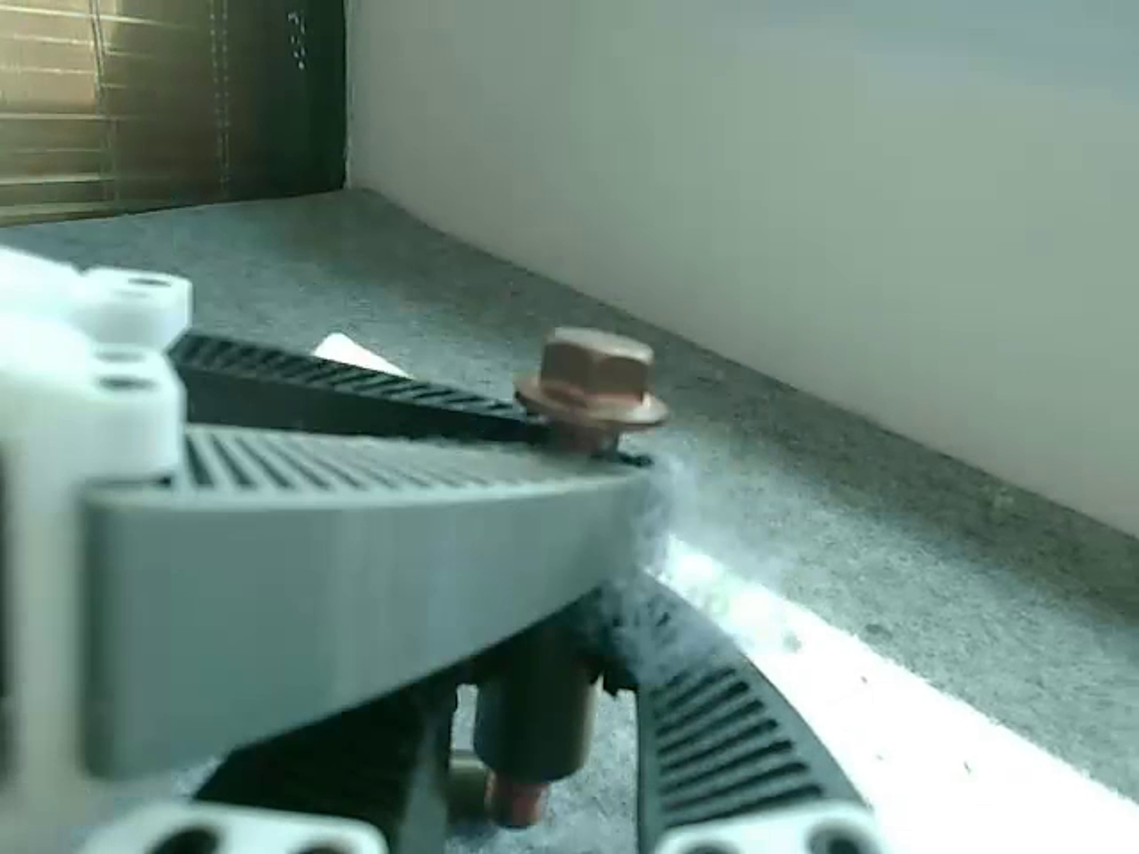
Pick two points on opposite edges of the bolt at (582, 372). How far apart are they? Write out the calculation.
True size ≈ 1.7 cm
Edge pixels: (550, 338), (637, 429)
Apparent size = √((637 − 550)² + (429 − 338)²) = 126 px
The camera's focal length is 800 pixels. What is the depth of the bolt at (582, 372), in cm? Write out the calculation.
Distance = focal length × true size / apparent size = 800 × 1.7 / 126 = 10.8 cm
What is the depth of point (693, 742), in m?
0.087
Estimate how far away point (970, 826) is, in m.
0.253
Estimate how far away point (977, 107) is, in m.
0.403
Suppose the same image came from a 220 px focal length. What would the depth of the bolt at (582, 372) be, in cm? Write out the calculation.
Distance = focal length × true size / apparent size = 220 × 1.7 / 126 = 3.0 cm
